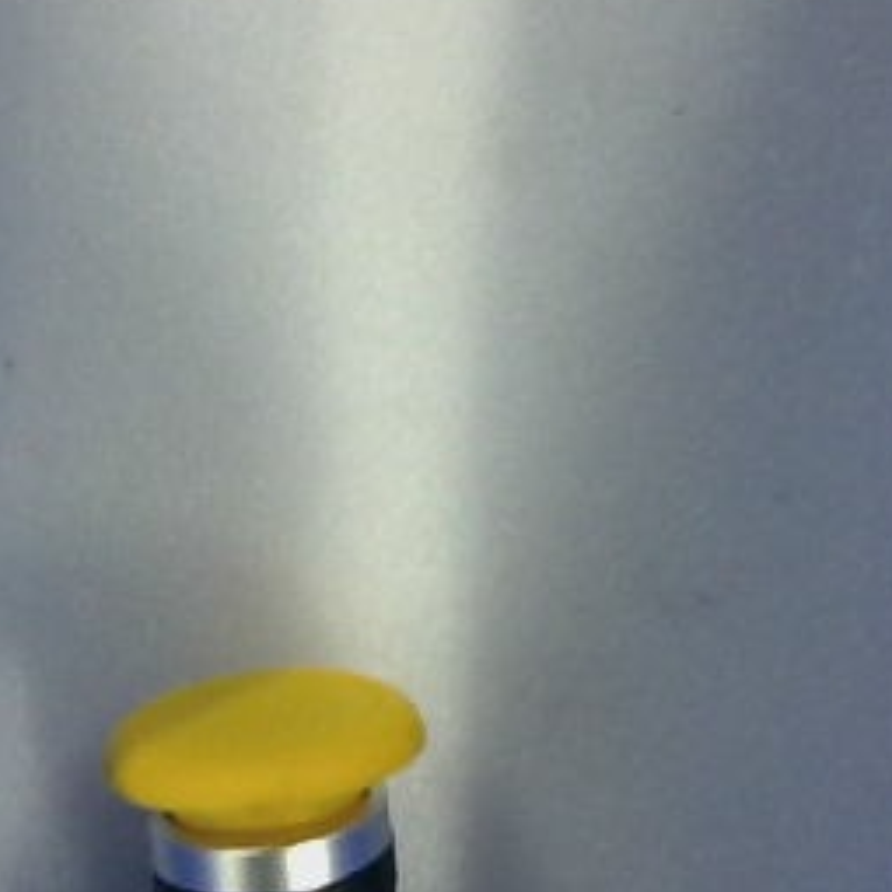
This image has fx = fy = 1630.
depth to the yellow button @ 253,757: 0.190 m
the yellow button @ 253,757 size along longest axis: 0.038 m
